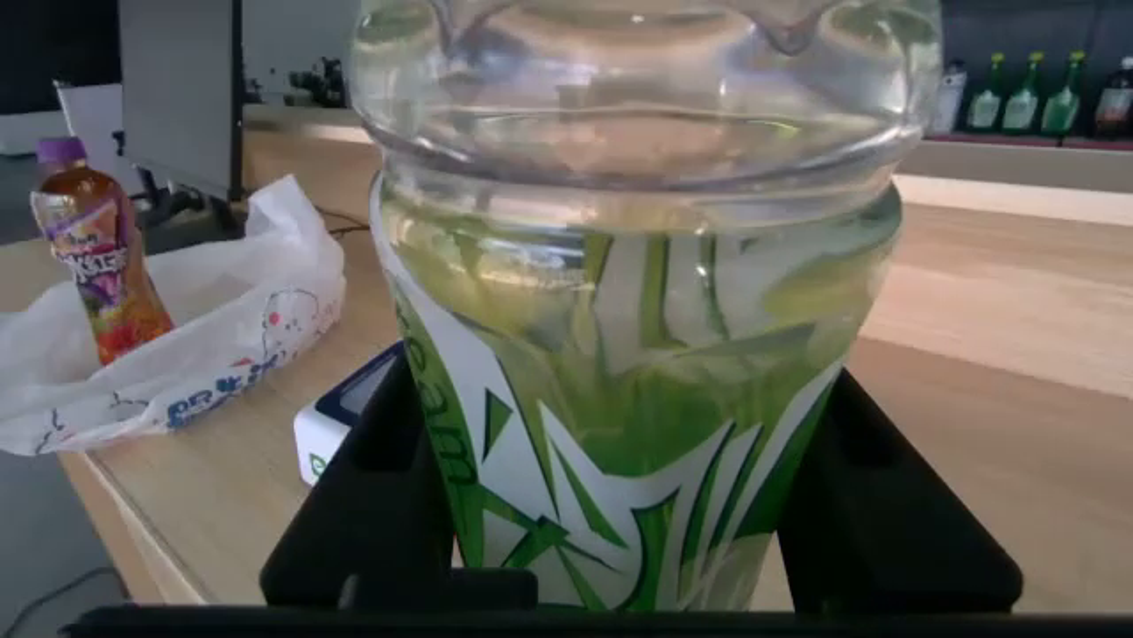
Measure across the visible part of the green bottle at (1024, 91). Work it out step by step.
Real span: about 21.8 cm
Edges: (1015, 133), (1034, 52)
Apparent span = sqrt((1034 - 1015)^2 + (133 - 52)^2) = 83 px
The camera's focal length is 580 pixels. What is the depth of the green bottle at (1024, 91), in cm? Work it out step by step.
Distance = focal length * real span / apparent span = 580 * 21.8 / 83 = 152.3 cm
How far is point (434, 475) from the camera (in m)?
0.083
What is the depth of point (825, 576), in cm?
7.7
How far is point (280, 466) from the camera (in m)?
0.424
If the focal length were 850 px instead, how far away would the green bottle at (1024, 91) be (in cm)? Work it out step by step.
Distance = focal length * real span / apparent span = 850 * 21.8 / 83 = 223.3 cm
